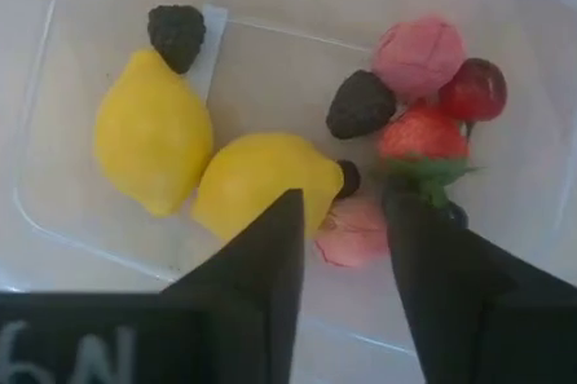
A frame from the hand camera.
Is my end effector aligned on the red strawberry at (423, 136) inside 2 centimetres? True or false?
False.
